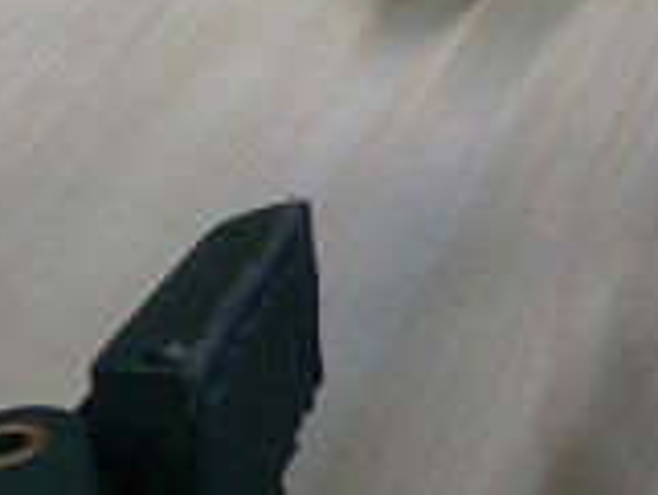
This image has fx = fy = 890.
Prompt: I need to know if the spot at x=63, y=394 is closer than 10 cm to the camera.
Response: no

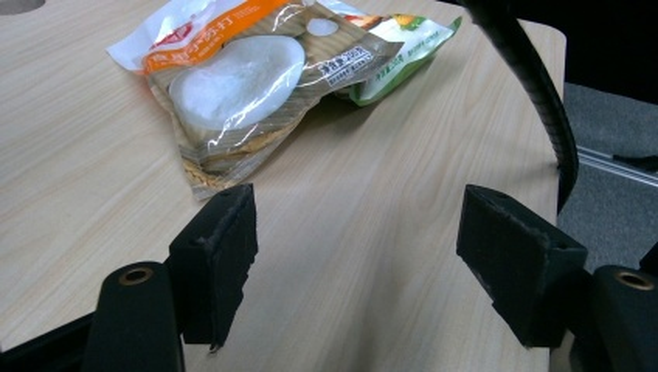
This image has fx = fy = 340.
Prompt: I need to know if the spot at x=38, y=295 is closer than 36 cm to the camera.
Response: yes

